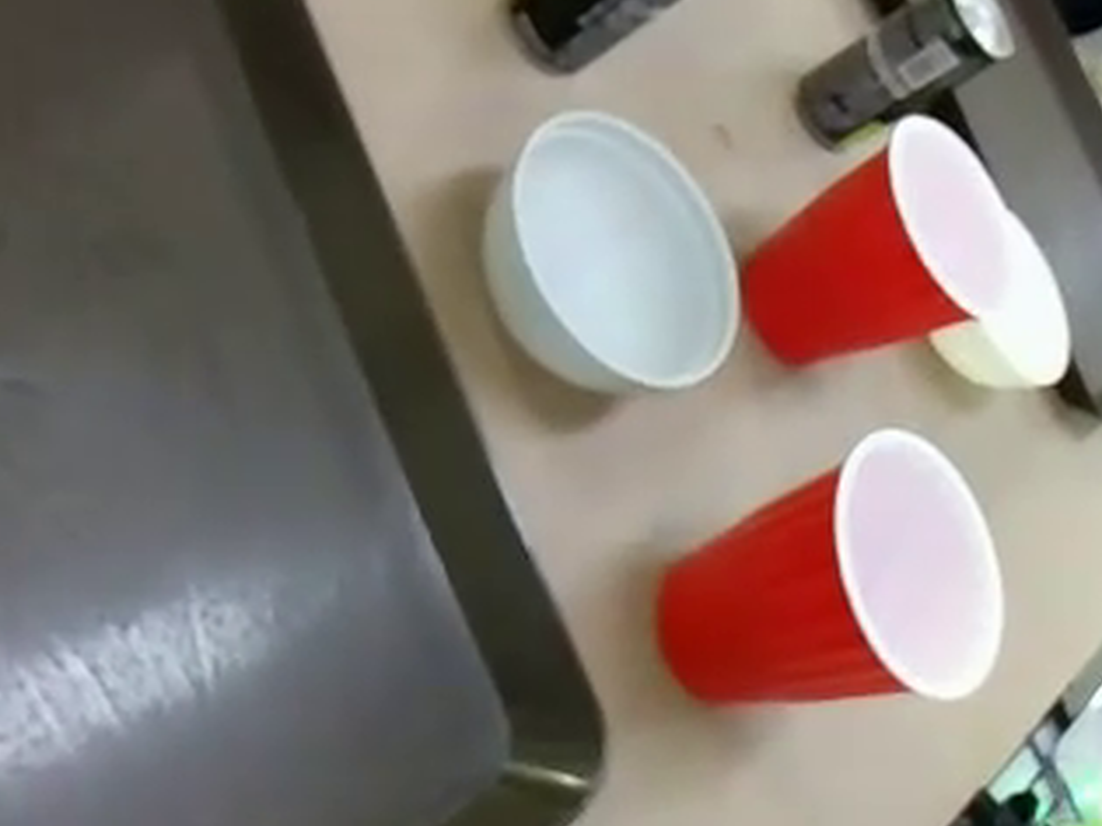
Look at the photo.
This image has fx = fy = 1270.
If the camera wanted to lean toward the red cup @ (x=750, y=631), which way would it lean, left or right?
(A) right
(B) left
Answer: A
Turning the photo upside down by spinning it 180 degrees, on which side would the tray @ (x=57, y=589) appear, left or right?
(A) left
(B) right
Answer: B
